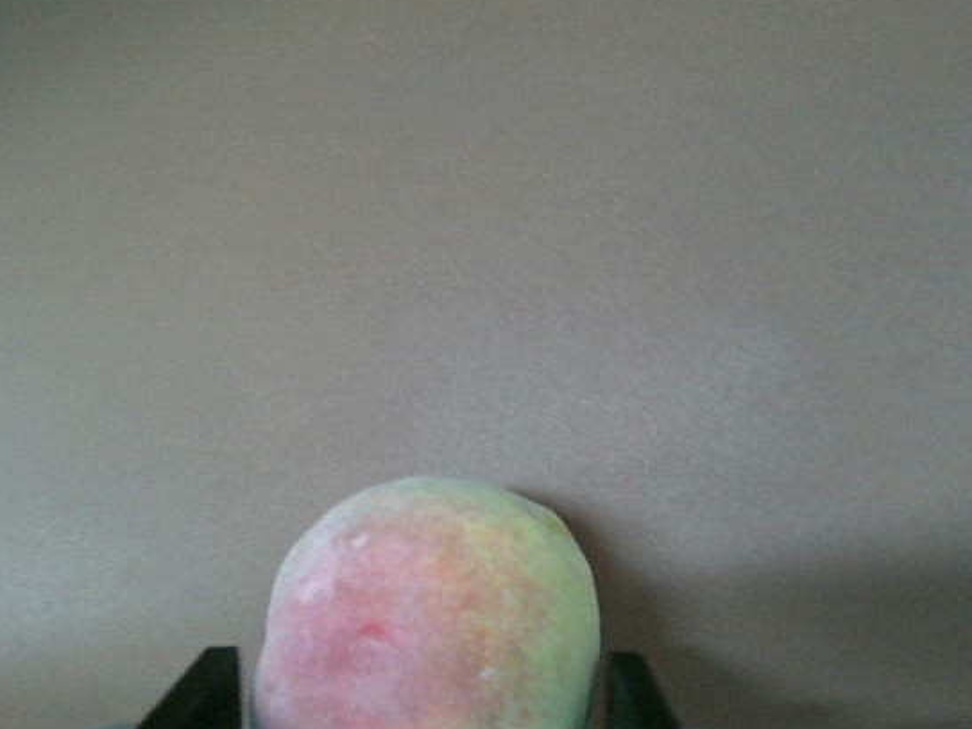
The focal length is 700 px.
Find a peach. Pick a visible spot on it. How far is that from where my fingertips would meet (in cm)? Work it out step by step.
Where the fingertips would meet: at (429, 672), depth: about 16.4 cm
Peach: at (425, 681), depth: about 12.0 cm
Ahead = object depth - fingertip depth = 12.0 - 16.4 = -4.4 cm
Right of the fingertips: about 0.2 cm
Down from the fingertips: about -1.4 cm
Total distance = sqrt(ahead^2 + right^2 + down^2) = sqrt((-4.4)^2 + 0.2^2 + (-1.4)^2) = 4.6 cm
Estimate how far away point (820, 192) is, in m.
0.17
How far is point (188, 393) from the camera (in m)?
0.23
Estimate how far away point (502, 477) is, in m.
0.19
